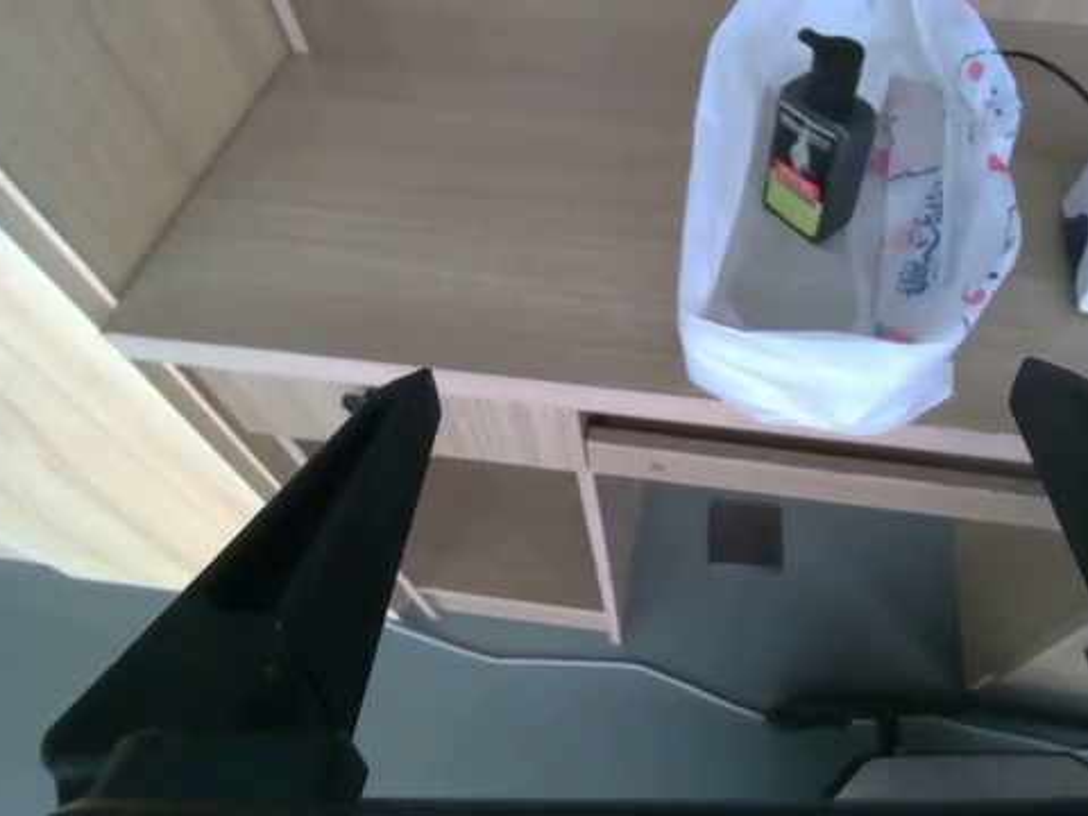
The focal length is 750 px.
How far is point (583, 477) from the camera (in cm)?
62.4
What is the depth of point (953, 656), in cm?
103.6
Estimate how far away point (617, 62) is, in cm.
63.5
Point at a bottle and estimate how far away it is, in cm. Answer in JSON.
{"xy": [826, 116], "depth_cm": 44.4}
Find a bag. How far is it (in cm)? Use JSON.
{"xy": [805, 343], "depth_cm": 35.7}
